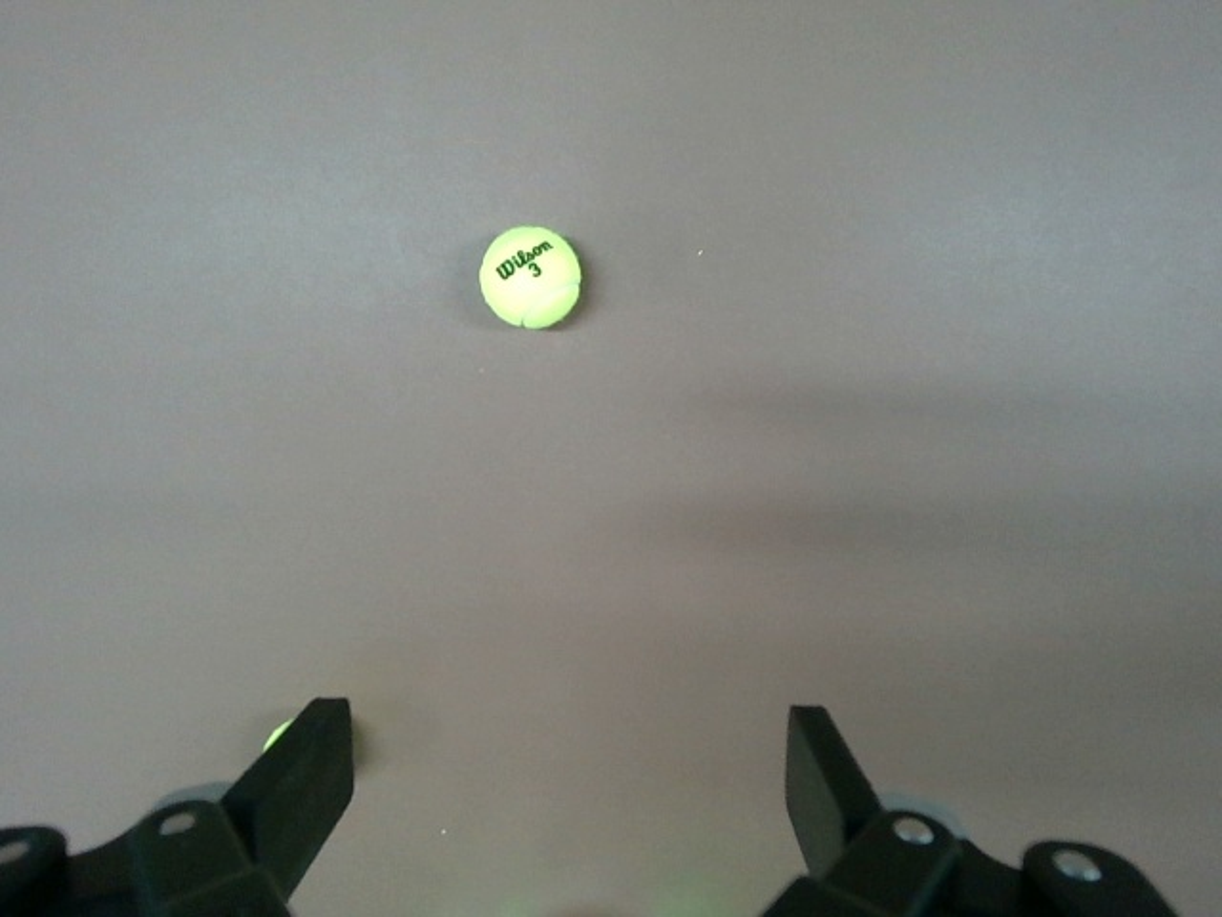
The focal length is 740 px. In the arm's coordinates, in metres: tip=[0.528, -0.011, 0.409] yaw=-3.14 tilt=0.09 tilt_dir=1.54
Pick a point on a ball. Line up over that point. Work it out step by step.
Ball: at (527, 272)
Where the gripper would land: (605, 454)
Gap right in the image ≈ -0.047 m
Gap up in the image ≈ 0.132 m
Image right, in the arm's axes = (cos(yaw), sin(yaw)) = (cos(-3.14), sin(-3.14)) = (-1.000, -0.002)
Image up, in the arm's axes = (-sin(yaw), cos(yaw)) = (0.002, -1.000)
Move = gap right × image right + gap up × image up = -0.047 × (-1.000, -0.002) + 0.132 × (0.002, -1.000) = (0.047, -0.132) m
Target = tip + move = (0.528, -0.011) + (0.047, -0.132) = (0.575, -0.143) m
Distance to move = √(0.047² + (-0.132)²) = 0.140 m
Lined up before moving (within 0.02 m)? 0.140 ≥ 0.02, so no
